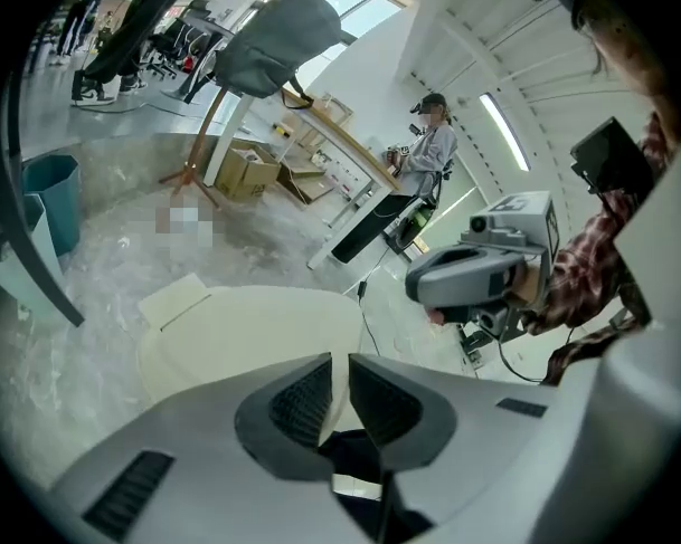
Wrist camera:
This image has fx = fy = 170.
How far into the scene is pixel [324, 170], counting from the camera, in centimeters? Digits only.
300.9

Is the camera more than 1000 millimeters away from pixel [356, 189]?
yep

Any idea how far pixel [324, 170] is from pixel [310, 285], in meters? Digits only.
2.867

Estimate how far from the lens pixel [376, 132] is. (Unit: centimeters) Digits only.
268.3

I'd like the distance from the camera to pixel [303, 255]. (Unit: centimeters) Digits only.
119.7

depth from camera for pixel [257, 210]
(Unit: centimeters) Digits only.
112.6

